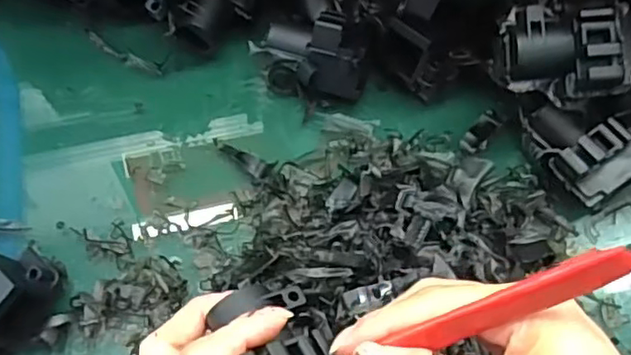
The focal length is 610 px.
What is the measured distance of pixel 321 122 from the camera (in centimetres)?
43.2

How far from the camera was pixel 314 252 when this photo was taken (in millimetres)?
351

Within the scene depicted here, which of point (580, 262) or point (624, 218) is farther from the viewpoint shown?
point (624, 218)

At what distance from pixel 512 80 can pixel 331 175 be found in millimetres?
124

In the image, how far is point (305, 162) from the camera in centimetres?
41.1

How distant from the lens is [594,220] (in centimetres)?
39.9

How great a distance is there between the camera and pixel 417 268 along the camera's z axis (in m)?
0.338

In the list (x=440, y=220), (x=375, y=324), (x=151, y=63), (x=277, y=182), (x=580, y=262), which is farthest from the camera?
(x=151, y=63)

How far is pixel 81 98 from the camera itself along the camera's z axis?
54.2 cm

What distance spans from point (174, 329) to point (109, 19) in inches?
11.49

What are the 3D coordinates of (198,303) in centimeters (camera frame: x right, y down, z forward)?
(-5.1, 5.5, 26.5)

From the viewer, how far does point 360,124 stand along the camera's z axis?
42.6 centimetres

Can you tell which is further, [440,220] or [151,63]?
[151,63]

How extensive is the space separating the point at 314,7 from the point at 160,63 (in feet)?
0.385

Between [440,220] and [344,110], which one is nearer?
[440,220]

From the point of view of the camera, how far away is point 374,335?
0.729 feet

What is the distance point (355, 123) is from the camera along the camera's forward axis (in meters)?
0.426

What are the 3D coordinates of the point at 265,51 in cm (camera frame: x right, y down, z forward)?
(-3.4, -8.5, 41.7)

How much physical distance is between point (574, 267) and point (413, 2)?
237mm

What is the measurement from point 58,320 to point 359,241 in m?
0.177

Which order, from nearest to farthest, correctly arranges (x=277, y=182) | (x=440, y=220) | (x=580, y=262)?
(x=580, y=262)
(x=440, y=220)
(x=277, y=182)

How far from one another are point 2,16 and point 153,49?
149mm

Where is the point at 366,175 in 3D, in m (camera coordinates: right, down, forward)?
(0.030, -0.001, 0.365)
